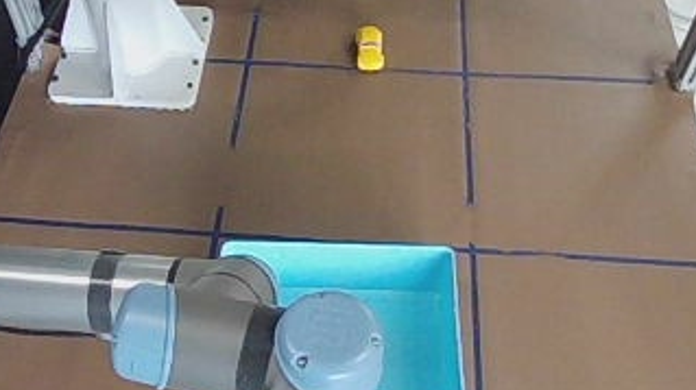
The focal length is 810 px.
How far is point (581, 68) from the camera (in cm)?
147.7
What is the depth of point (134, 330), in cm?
57.1
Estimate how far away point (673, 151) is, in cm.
135.4
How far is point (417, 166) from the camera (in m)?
1.338
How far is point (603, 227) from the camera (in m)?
1.266
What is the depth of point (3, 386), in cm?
110.5
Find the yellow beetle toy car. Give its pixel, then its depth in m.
(369, 38), 1.471 m
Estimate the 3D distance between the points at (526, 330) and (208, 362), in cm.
70.0
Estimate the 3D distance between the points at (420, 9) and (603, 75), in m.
0.369
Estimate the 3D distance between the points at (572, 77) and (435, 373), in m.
0.672
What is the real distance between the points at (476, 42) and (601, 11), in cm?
26.9
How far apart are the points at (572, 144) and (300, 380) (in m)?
0.968
